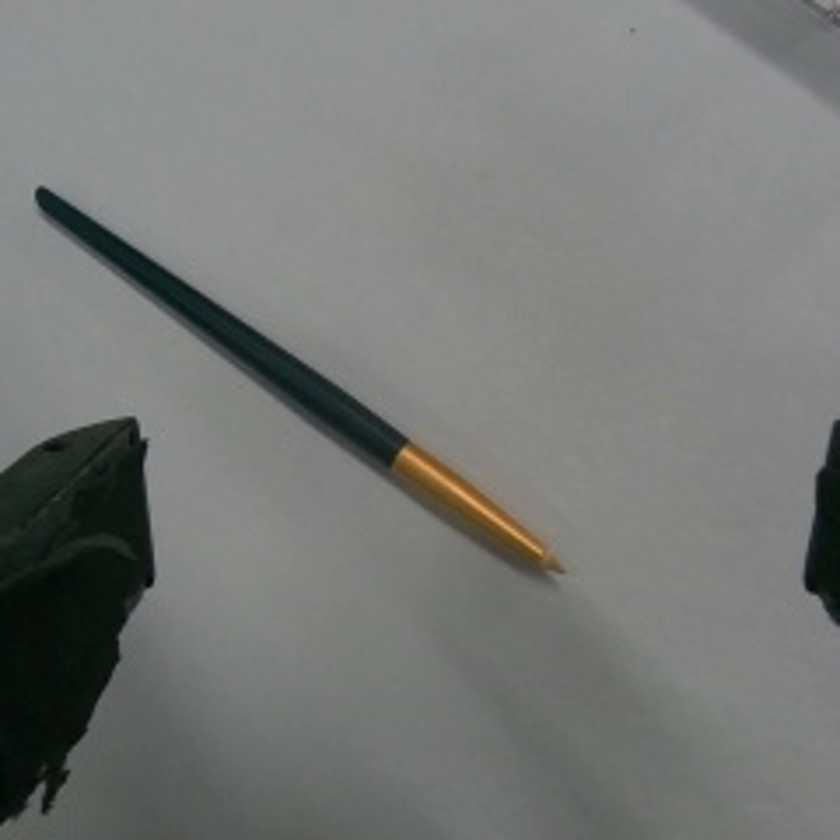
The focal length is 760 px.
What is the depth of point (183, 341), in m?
0.174
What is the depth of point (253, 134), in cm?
19.2
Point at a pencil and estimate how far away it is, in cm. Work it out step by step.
Pixel: (320, 397)
Edge pixels: (39, 186), (555, 572)
Apparent span = √((555 − 39)² + (572 − 186)²) = 644 px
Actual span ≈ 15.0 cm
Depth = focal length × actual span ÷ apparent span = 760 × 15.0 ÷ 644 = 17.7 cm
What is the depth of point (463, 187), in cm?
18.7
